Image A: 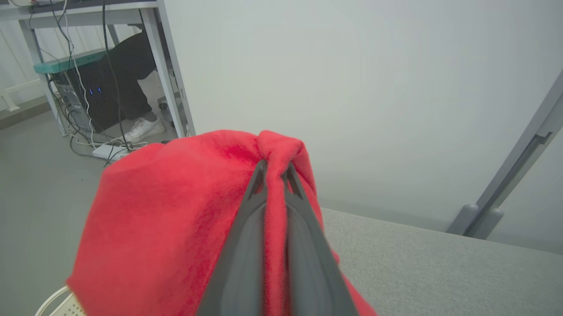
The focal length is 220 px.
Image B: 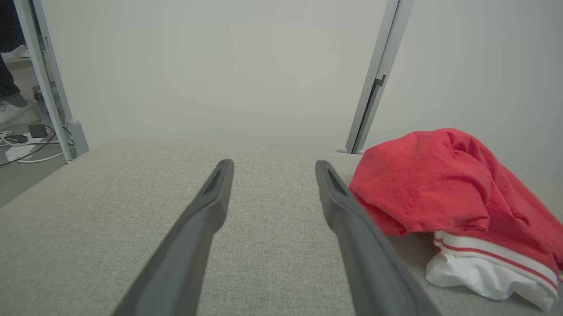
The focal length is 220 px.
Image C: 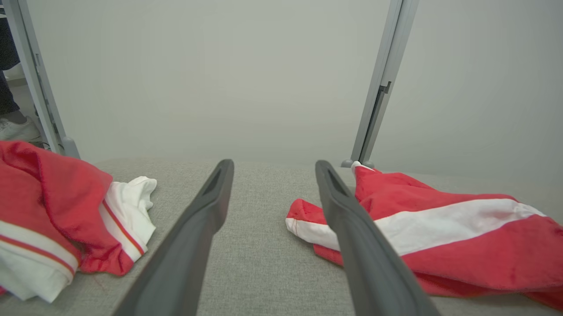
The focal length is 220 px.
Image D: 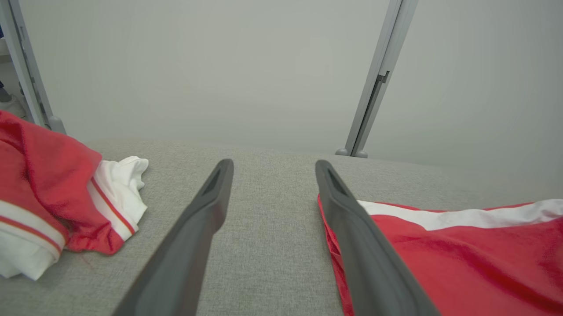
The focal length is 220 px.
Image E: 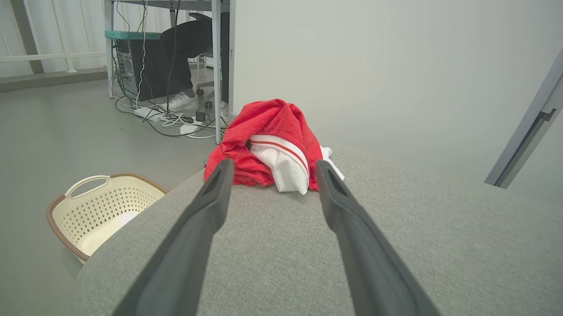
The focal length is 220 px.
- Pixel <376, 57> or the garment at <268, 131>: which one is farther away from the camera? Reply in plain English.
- Pixel <376, 57>, it's more distant.
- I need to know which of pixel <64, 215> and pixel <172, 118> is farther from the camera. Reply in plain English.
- Pixel <172, 118> is deeper.
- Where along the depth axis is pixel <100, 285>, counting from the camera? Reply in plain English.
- Looks like 19.4 centimeters.
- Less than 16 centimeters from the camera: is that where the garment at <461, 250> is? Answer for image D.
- no
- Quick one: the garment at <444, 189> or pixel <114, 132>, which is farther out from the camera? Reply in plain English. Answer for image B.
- That would be pixel <114, 132>.
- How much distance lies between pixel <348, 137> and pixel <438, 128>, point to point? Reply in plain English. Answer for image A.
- About 22.7 centimeters, straight-line.
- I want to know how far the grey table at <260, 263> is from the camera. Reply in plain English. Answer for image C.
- Approximately 21.3 centimeters.
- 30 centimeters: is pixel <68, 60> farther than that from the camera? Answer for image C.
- yes
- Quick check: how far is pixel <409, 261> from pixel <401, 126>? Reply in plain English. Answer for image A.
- They're about 34.4 centimeters apart.
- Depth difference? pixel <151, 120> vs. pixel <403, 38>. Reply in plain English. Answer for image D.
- Approximately 11.8 centimeters.
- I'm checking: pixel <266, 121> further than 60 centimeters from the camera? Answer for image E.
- no
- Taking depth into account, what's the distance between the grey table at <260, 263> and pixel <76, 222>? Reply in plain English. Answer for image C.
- Best guess: 17.0 centimeters.
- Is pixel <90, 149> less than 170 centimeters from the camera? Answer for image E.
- yes
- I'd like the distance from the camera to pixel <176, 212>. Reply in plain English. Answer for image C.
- I'd say 27.0 centimeters.
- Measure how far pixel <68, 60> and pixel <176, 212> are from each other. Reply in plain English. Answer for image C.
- Roughly 67.8 centimeters in a straight line.
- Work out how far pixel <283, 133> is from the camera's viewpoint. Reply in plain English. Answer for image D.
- Its depth is about 69.8 centimeters.
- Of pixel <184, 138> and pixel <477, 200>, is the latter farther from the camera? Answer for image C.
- no
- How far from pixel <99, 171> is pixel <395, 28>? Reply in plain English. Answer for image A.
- 151.1 centimeters
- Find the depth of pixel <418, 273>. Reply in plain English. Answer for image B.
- Maybe 21.7 centimeters.
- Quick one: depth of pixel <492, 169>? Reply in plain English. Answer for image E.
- 63.5 centimeters from the camera.
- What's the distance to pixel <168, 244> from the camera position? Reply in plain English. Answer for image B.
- It's roughly 6.4 centimeters from the lens.
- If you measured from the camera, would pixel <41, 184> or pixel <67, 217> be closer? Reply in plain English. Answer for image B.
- Pixel <67, 217>, I think.
